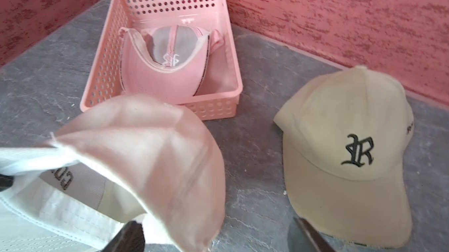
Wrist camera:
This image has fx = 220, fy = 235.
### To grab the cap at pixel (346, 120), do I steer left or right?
right

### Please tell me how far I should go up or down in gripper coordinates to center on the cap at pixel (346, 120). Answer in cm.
6.5 cm down

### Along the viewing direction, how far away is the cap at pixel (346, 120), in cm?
30.5 cm

